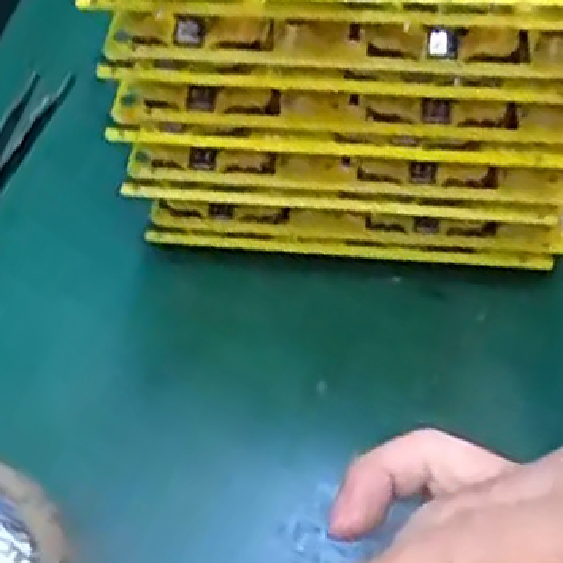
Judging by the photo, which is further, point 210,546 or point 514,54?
point 210,546

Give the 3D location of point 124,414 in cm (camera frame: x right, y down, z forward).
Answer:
(-5.3, 4.5, 37.2)

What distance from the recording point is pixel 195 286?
1.300 feet

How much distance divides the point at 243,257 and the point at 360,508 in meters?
0.127

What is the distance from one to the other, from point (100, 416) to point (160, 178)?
0.273 ft

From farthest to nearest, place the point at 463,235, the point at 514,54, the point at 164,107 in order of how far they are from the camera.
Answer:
1. the point at 463,235
2. the point at 164,107
3. the point at 514,54

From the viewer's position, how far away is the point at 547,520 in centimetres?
23.2

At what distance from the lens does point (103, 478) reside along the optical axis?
0.357 meters

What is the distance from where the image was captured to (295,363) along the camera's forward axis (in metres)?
0.379

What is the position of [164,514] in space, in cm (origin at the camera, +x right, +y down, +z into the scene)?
(-3.7, 7.4, 34.9)

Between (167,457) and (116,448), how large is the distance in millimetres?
17

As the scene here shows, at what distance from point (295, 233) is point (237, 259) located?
0.028m

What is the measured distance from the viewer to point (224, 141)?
0.335 meters

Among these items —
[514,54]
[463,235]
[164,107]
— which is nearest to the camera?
[514,54]

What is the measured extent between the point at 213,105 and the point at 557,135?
0.102m

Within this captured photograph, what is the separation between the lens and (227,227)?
379 millimetres

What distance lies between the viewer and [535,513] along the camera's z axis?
23.3 centimetres

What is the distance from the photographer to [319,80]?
0.309 m

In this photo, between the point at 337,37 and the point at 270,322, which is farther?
the point at 270,322

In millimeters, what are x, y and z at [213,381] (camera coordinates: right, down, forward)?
(-23, 34, 378)

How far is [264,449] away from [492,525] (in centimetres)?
14.0

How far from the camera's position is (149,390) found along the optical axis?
14.76 inches
